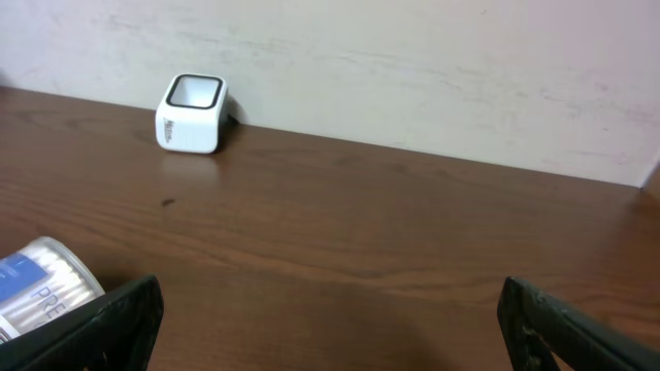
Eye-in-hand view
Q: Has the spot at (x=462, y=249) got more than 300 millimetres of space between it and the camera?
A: yes
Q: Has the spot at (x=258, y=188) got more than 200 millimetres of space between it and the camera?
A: yes
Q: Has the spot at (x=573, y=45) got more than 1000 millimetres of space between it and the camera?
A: no
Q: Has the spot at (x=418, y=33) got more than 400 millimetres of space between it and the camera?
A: yes
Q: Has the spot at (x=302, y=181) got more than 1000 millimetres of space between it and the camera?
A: no
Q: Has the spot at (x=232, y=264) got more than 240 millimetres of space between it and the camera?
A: yes
